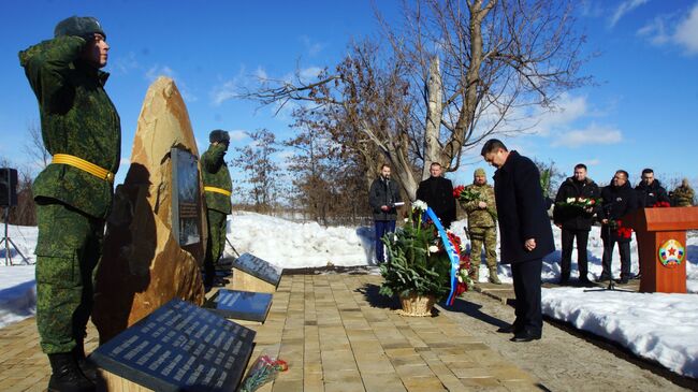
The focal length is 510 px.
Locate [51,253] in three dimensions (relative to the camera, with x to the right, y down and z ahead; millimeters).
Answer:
(-1693, 329, 2895)

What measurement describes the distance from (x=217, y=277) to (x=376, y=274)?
2837mm

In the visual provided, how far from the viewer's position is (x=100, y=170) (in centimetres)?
322

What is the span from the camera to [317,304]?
632cm

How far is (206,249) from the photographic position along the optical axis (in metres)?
7.08

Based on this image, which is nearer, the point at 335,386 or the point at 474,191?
the point at 335,386

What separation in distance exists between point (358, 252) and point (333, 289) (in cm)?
434

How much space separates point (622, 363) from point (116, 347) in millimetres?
3524

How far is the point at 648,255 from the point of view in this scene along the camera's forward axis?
644cm

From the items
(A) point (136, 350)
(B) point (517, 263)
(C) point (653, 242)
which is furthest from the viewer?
(C) point (653, 242)

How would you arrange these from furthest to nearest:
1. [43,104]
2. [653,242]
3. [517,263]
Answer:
[653,242]
[517,263]
[43,104]

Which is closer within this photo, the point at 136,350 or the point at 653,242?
the point at 136,350

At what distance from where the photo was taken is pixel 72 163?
308cm

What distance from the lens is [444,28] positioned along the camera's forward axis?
36.3 ft

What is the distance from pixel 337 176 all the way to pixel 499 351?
628 inches

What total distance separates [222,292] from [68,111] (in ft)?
9.46

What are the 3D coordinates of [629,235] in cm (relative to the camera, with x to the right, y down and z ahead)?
(404, 57, 733)

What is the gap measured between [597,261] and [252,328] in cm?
766

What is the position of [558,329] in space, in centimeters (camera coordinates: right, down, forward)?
(208, 132, 504)

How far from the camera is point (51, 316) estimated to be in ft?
9.42

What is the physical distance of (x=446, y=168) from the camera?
11656mm

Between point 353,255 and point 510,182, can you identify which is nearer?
point 510,182

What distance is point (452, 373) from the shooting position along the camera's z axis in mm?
3521
